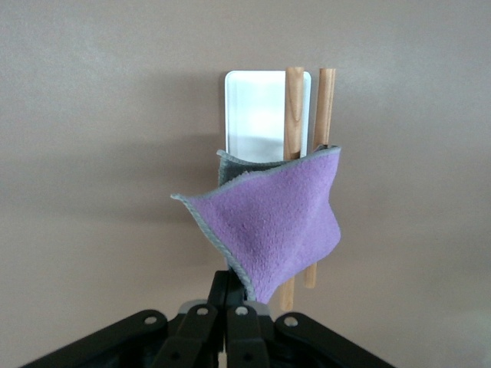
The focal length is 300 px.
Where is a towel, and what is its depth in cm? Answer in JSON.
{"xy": [277, 225], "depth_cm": 16.5}
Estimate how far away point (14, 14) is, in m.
0.284
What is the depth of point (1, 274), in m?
0.358
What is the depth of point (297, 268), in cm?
17.9
